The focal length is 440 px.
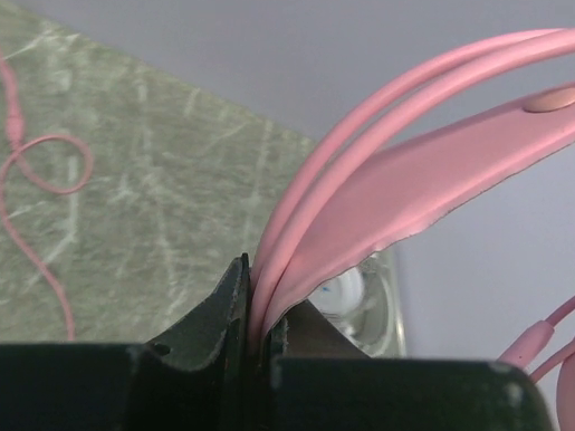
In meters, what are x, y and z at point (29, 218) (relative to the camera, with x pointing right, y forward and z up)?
(-0.268, 0.449, -0.003)

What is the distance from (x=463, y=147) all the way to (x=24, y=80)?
1.736 feet

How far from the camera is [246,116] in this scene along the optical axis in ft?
2.380

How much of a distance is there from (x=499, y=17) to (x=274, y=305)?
607mm

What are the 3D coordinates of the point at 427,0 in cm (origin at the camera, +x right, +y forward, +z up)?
(17.0, 53.0, 26.2)

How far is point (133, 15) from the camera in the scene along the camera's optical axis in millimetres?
528

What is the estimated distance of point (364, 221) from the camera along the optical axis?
0.095 m

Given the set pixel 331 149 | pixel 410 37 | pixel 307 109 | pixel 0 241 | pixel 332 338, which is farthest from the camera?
pixel 307 109

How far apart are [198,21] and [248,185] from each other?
24.7 centimetres

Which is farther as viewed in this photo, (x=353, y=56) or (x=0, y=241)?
(x=353, y=56)

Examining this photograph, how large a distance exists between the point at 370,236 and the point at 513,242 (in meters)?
0.833

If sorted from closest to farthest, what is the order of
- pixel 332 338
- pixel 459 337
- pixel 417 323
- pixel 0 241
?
pixel 332 338
pixel 0 241
pixel 459 337
pixel 417 323

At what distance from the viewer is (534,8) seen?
0.551 metres

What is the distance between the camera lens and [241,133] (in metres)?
0.708

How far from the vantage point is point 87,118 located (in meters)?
0.525

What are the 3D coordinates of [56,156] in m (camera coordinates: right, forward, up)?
(-0.259, 0.485, 0.066)

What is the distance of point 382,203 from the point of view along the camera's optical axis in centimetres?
9.5

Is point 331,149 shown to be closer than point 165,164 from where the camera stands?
Yes

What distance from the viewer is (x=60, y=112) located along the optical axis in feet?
1.651

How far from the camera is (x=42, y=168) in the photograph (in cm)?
47.2

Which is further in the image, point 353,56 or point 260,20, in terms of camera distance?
point 353,56

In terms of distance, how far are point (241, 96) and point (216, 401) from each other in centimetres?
68.3
